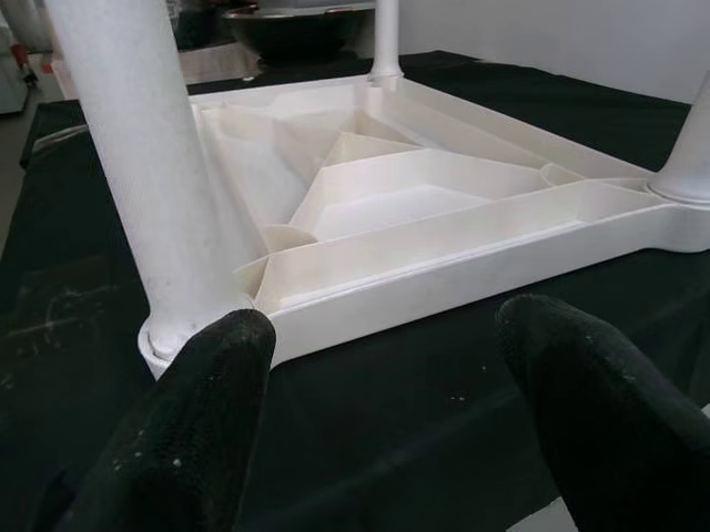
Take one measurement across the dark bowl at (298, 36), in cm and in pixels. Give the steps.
True size ≈ 28.6 cm
Edges: (233, 36), (354, 36)
Size in pixels = 354 - 233 = 121 px
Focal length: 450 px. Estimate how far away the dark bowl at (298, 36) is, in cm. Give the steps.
Depth = focal length * true size / size in pixels = 450 * 28.6 / 121 = 106.4 cm
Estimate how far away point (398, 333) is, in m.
0.24
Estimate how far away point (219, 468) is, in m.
0.07
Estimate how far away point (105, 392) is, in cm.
22.1
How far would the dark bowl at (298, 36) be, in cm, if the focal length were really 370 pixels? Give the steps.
Depth = focal length * true size / size in pixels = 370 * 28.6 / 121 = 87.5 cm
